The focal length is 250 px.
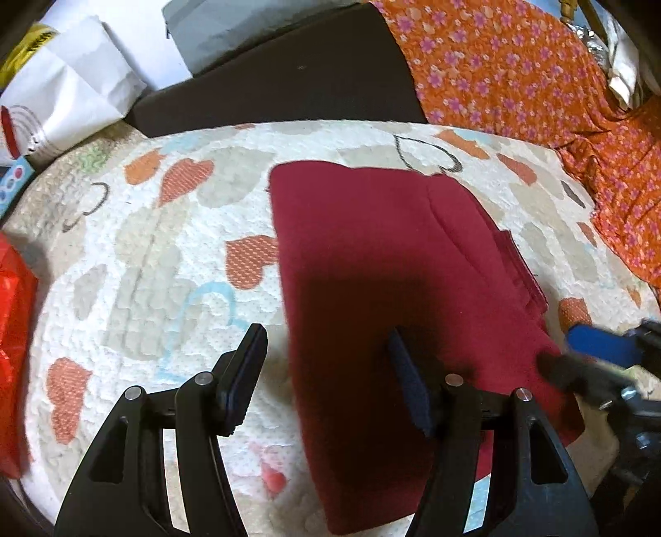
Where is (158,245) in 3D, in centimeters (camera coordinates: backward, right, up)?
(-23.6, -18.6, 2.8)

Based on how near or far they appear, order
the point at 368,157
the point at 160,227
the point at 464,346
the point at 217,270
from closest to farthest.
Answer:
the point at 464,346 < the point at 217,270 < the point at 160,227 < the point at 368,157

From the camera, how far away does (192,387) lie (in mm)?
71

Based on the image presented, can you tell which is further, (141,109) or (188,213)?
(141,109)

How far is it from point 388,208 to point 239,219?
165mm

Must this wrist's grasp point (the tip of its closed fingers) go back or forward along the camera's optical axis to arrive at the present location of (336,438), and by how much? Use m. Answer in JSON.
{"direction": "back", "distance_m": 0.024}

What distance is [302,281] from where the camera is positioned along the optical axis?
0.479 feet

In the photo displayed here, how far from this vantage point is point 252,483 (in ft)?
0.386

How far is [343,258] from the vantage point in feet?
0.496

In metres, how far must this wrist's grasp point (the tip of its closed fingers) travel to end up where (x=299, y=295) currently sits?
0.028

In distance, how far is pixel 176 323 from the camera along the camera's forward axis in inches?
7.47

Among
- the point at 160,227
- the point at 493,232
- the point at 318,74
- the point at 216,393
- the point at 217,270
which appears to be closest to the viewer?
the point at 216,393

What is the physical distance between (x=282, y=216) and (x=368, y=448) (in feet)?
0.505

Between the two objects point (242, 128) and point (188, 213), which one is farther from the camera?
point (242, 128)

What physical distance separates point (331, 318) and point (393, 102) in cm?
46.0

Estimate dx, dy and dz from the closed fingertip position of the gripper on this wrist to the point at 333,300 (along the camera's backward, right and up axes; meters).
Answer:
(-0.009, 0.004, 0.019)

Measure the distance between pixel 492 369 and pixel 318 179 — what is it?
0.179 metres

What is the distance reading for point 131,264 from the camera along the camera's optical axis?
0.718ft

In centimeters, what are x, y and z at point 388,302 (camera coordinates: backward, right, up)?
(-13.7, 3.4, -1.7)

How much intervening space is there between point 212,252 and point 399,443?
227 mm

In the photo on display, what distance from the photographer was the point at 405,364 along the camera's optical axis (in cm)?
9.3

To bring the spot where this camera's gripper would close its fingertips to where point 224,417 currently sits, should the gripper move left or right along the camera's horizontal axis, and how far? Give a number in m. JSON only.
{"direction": "left", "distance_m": 0.033}

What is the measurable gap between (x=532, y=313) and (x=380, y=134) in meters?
0.353

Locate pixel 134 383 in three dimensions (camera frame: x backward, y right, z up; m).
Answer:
(-0.152, -0.161, -0.093)

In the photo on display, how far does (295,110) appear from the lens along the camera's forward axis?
41.3 cm

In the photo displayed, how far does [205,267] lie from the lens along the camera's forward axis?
0.739 feet
